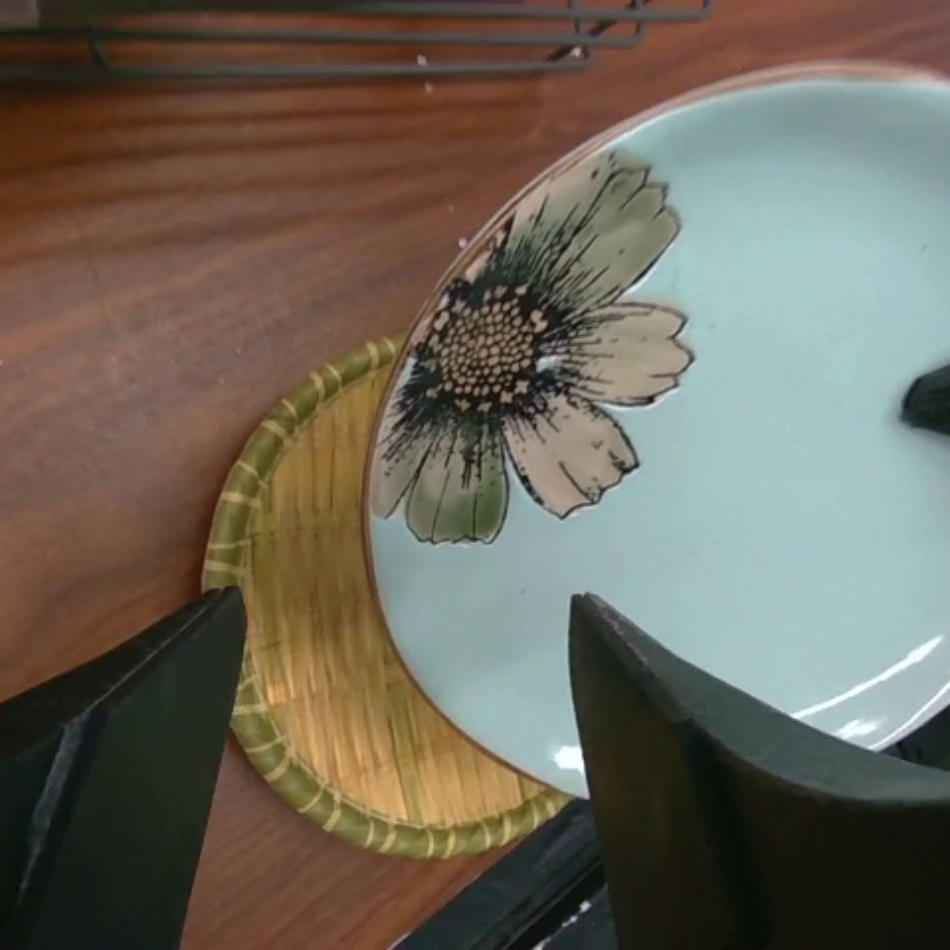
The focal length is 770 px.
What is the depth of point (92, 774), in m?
0.08
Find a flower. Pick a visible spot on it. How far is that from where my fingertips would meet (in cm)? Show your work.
Where the fingertips would meet: pixel (403, 608), depth ≈ 14.8 cm
Flower: pixel (527, 341), depth ≈ 17.8 cm
Ahead = object depth - fingertip depth = 17.8 - 14.8 = 3.0 cm
Right of the fingertips ≈ 2.7 cm
Down from the fingertips ≈ -5.7 cm
Total distance = √(ahead² + right² + down²) = √(3.0² + 2.7² + (-5.7)²) = 7.0 cm
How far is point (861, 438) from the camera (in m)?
0.20
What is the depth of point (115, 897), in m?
0.09
